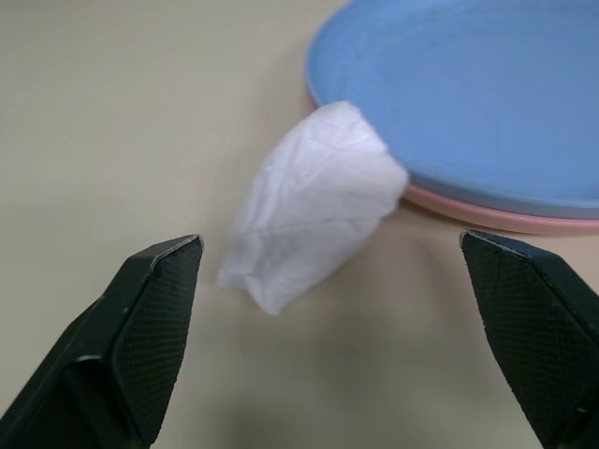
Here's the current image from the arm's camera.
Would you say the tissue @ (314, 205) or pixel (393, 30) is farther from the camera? Pixel (393, 30).
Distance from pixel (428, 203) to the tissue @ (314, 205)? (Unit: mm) Around 44 mm.
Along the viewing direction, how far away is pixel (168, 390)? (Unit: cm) Around 7.5 cm.
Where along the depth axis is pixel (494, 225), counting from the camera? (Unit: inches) Around 5.0 in.
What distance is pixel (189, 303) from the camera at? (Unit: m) Around 0.092 m.
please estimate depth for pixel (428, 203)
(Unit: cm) Around 13.3 cm.
